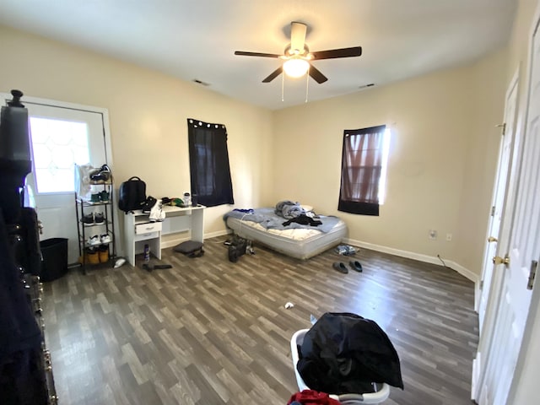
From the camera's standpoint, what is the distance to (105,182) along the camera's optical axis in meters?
2.82

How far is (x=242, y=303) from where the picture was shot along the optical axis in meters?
2.32

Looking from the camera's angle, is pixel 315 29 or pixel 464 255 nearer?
pixel 315 29

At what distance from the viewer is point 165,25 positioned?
90.2 inches

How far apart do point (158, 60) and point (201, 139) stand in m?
1.33

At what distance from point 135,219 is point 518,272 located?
11.5ft

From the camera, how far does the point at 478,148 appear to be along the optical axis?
289 centimetres

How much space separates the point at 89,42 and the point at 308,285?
3.84 m

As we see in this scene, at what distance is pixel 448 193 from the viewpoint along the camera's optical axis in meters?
3.24

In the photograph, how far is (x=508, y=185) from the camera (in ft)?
4.66

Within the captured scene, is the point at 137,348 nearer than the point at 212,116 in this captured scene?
Yes

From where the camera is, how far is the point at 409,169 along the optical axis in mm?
3533

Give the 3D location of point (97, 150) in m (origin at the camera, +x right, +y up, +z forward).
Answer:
(-2.27, 0.68, 2.98)

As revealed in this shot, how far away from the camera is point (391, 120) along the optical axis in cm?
364

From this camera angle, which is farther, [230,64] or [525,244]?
[230,64]

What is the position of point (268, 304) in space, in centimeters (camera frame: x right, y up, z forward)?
(-1, -104, 232)

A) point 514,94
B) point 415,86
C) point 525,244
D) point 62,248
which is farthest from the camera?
point 415,86

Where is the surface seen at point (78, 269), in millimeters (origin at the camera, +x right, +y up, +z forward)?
(-2461, -860, 2904)

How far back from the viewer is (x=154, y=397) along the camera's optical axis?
1.35m

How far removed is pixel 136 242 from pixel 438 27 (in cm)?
446

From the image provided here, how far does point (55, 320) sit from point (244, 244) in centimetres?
227

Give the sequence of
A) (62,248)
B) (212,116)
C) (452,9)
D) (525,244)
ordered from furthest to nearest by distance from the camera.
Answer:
1. (212,116)
2. (62,248)
3. (452,9)
4. (525,244)

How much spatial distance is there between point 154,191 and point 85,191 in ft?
3.17
